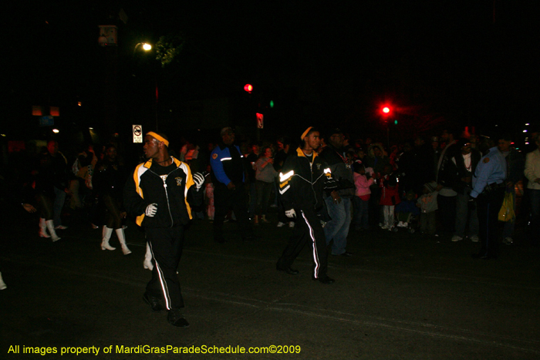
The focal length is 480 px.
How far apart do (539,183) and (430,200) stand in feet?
6.20

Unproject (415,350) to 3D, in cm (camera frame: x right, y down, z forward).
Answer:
(125, 146, 409)

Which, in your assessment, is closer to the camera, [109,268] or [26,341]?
[26,341]

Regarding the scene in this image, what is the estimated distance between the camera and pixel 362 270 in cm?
672

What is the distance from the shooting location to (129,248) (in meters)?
8.49

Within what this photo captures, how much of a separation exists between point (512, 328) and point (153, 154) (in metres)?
3.86

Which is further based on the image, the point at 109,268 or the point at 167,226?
the point at 109,268

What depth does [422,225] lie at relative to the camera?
9469 mm

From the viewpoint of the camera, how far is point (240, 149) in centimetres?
979

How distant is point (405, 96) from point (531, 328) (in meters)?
28.5

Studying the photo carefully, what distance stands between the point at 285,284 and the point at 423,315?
1826 millimetres

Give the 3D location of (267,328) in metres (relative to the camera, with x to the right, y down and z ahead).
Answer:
(-0.03, 1.44, 4.62)

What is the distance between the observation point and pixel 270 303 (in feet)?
17.6

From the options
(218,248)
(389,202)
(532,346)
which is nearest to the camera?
(532,346)

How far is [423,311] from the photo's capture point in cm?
501

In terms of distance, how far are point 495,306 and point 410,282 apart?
1.15 m

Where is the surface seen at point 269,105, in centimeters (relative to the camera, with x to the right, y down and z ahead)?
(-1, -250, 1590)

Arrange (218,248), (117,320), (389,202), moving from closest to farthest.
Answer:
(117,320), (218,248), (389,202)

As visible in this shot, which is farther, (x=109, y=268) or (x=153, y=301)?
(x=109, y=268)

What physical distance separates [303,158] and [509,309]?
9.54 ft

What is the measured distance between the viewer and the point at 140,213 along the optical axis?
469 cm

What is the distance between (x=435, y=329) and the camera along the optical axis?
4527 millimetres

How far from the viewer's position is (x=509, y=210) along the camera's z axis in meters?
8.03
